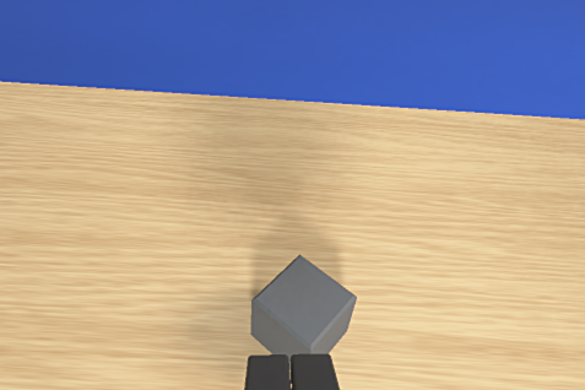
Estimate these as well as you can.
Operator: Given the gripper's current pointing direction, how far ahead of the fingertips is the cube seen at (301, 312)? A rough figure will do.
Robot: 7 cm.
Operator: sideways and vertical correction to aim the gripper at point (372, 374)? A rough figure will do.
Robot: Right by 4 cm; down by 4 cm.
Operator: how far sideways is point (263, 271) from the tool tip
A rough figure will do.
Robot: Left by 1 cm.
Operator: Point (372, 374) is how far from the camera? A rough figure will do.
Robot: 23 cm.
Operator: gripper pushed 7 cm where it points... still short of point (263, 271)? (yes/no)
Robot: Yes.
